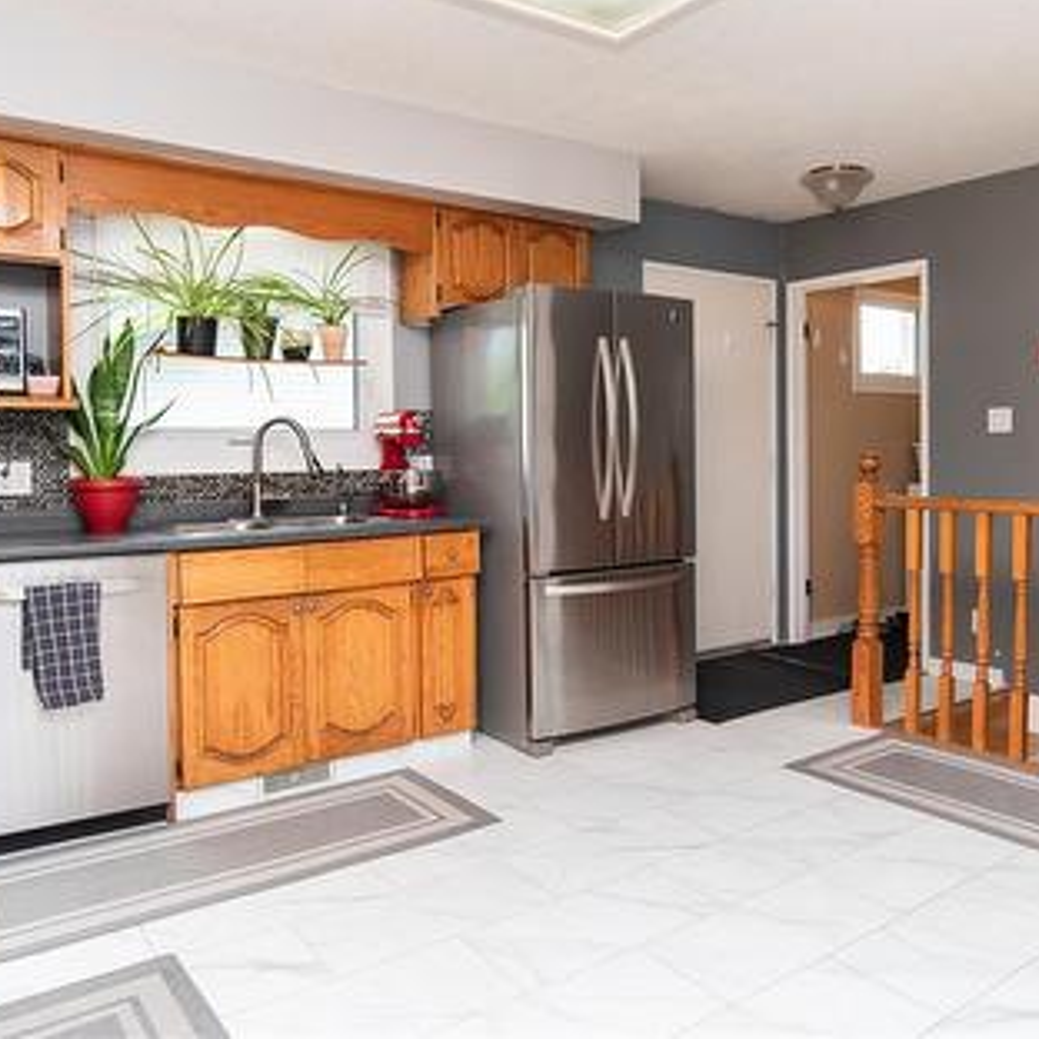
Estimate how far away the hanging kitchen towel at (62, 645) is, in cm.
275.6
